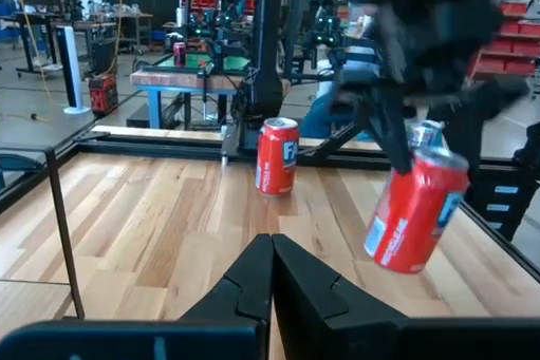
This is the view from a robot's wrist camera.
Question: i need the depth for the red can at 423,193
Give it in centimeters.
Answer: 30.2

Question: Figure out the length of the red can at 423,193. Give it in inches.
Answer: 5.0

